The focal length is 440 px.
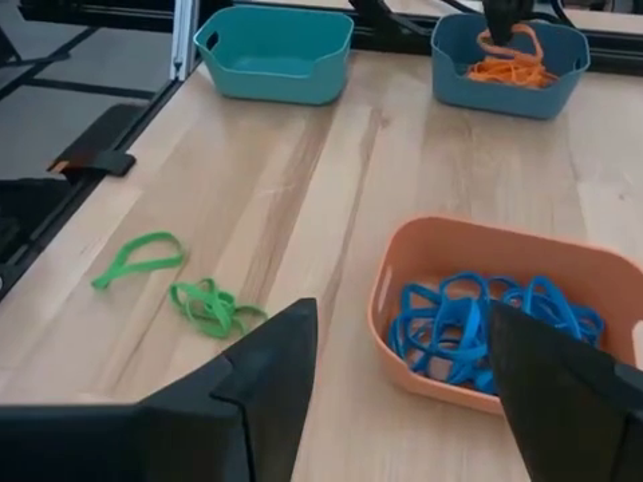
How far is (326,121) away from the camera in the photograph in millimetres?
446

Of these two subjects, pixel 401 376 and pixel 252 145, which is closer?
pixel 401 376

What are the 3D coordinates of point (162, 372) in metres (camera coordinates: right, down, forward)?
(-0.098, 0.082, 0.280)

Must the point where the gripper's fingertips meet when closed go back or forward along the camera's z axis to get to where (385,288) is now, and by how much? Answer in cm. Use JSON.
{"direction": "forward", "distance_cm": 15.4}

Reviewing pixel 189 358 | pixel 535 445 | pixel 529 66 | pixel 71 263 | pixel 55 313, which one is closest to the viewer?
pixel 535 445

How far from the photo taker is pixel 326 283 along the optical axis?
0.315 meters

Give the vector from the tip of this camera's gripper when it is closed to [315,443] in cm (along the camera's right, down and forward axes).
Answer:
(-2.5, 9.5, 13.7)

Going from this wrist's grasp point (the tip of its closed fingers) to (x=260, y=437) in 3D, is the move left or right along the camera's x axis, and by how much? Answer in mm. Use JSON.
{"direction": "left", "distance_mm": 30}

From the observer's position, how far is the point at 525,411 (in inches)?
3.28

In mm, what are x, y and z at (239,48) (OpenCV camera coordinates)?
(-94, -222, 514)

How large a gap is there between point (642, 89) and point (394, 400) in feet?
1.548

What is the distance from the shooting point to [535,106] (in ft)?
1.378

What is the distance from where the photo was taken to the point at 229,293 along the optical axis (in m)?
0.305

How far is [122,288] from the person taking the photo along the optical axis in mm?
325

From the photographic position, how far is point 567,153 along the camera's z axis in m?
0.396

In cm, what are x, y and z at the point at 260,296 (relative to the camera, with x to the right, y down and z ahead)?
(-4.2, 3.9, 31.2)

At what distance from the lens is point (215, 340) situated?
29.2 centimetres

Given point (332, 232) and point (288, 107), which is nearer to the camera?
point (332, 232)

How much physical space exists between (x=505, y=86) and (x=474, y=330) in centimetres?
28.3

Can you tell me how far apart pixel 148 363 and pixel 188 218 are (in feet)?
0.411

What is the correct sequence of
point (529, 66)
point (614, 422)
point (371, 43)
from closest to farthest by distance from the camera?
1. point (614, 422)
2. point (529, 66)
3. point (371, 43)

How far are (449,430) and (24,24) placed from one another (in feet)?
10.153

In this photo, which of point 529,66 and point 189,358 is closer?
point 189,358

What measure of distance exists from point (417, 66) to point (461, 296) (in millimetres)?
336

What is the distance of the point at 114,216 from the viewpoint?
1.225ft

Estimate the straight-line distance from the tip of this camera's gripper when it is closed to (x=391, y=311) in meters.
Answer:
0.176

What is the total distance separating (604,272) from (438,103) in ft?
0.891
